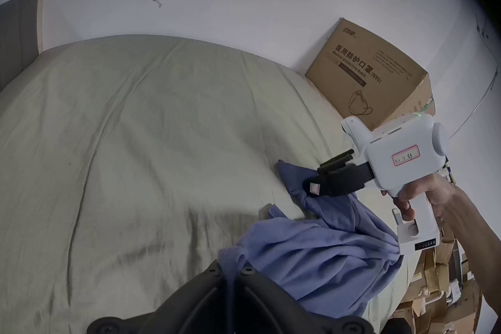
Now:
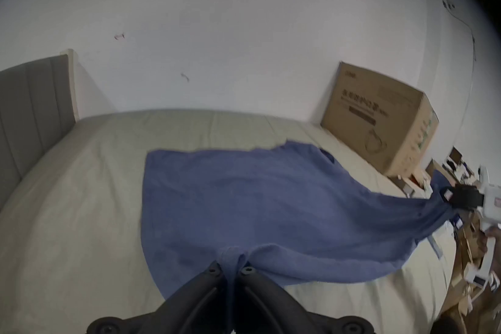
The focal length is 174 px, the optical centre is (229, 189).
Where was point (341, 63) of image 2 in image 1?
[341, 19]
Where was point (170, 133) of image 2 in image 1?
[122, 54]
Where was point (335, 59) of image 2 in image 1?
[336, 14]
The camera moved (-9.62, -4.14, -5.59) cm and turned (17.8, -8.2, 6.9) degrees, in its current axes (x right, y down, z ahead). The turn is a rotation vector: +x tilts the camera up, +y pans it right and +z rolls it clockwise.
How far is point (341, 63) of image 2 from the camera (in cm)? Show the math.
In image 1: (341, 19)
Lens distortion: too large to triangulate
Estimated depth ≈ 77.6 cm
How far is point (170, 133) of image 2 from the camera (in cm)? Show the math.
In image 1: (122, 54)
Lens distortion: too large to triangulate
Estimated depth ≈ 54.6 cm
